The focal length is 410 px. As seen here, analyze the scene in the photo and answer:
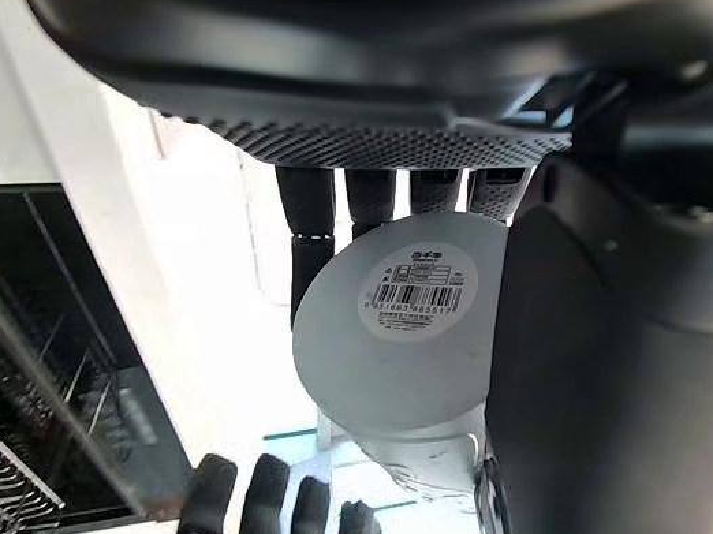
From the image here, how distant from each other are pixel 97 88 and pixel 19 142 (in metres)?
0.086

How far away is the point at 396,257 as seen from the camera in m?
0.122

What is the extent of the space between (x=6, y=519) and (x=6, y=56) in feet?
2.015

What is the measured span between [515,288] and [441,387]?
37mm

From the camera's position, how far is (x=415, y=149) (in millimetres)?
85

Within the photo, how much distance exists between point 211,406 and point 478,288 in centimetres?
40.1

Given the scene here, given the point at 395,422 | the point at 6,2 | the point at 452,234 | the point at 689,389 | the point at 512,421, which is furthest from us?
the point at 6,2

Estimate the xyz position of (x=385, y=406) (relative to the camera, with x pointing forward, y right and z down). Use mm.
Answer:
(95, 7, 33)

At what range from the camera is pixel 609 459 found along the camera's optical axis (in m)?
0.047

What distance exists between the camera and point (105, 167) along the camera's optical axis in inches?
10.51

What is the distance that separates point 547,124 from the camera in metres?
0.064

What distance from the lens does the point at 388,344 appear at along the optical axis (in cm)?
10.6

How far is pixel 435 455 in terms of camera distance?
0.092 meters

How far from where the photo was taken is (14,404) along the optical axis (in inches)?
17.92

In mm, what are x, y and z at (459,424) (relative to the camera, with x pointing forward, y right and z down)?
(86, 23, 35)

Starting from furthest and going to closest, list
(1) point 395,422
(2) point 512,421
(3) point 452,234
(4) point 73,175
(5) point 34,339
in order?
(5) point 34,339
(4) point 73,175
(3) point 452,234
(1) point 395,422
(2) point 512,421

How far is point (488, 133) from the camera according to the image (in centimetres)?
7.3

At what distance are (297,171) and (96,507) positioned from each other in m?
0.714

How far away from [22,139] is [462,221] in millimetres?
297

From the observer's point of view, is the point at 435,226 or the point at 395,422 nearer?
the point at 395,422

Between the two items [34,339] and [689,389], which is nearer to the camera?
[689,389]

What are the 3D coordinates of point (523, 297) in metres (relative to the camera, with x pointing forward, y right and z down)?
(0.062, 0.027, 0.005)

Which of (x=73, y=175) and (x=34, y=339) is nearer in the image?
(x=73, y=175)
